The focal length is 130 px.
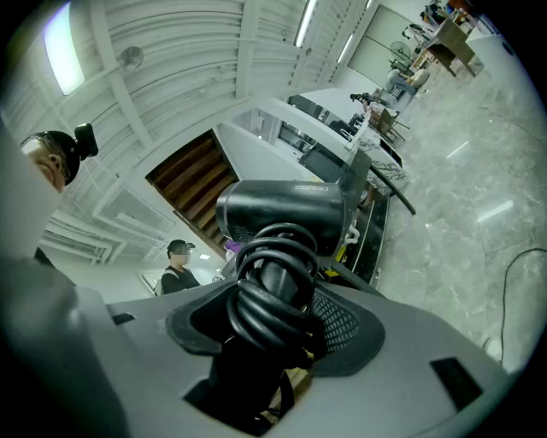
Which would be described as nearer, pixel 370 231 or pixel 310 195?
pixel 310 195

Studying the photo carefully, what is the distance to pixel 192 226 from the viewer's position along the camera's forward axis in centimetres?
214.9

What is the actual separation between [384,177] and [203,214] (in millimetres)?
2723

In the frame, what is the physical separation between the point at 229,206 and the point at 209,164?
2349 mm

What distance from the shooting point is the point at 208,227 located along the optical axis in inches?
98.10

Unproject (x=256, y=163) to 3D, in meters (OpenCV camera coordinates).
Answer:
(-0.258, -0.885, 2.012)

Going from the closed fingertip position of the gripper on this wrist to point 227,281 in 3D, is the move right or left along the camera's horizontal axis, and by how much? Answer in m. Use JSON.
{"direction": "left", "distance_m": 0.028}

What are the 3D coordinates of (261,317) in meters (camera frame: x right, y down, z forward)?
(-0.008, 0.067, 0.073)

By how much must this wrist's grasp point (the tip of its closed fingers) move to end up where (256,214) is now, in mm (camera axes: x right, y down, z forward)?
(-7, -56, 5)

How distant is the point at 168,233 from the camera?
7.469 feet

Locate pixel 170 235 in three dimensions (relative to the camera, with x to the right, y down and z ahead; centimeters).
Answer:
(-223.1, 39.1, 237.5)

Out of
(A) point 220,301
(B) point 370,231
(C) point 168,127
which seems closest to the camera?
(A) point 220,301

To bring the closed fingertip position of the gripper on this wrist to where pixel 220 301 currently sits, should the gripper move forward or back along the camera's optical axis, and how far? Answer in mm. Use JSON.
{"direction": "back", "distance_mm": 31}

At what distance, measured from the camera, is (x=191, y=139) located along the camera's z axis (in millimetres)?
1452

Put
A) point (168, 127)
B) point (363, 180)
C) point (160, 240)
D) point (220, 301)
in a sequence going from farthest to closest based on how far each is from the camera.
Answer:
1. point (160, 240)
2. point (168, 127)
3. point (363, 180)
4. point (220, 301)

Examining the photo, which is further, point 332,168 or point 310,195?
point 332,168

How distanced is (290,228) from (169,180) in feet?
7.420

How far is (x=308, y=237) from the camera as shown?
0.103m

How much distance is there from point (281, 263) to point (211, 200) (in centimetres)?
246.5

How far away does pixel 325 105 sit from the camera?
3.478 metres

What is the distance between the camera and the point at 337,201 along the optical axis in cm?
10.3

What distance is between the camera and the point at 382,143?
121.2 centimetres

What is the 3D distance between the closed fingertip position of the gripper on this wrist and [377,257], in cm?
94.2

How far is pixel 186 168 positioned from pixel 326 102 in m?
4.827

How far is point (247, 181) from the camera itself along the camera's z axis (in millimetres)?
126

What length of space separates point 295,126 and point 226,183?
162.3cm

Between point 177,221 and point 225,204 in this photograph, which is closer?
point 225,204
